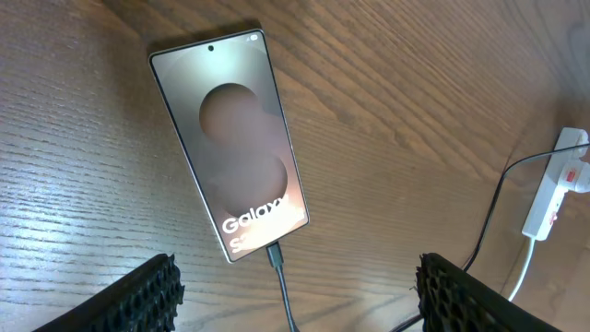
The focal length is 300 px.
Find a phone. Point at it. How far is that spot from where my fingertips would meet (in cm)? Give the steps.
Where the fingertips would meet: pixel (294, 272), depth ≈ 9.5 cm
Phone: pixel (214, 75), depth ≈ 19.4 cm
Forward = object depth - fingertip depth = 19.4 - 9.5 = 9.9 cm
Right of the fingertips ≈ -5.3 cm
Down from the fingertips ≈ -9.3 cm
Straight-line distance = √(forward² + right² + down²) = √(9.9² + (-5.3)² + (-9.3)²) = 14.6 cm
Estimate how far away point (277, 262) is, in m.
0.263
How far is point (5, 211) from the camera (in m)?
0.165
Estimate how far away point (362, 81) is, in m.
0.270
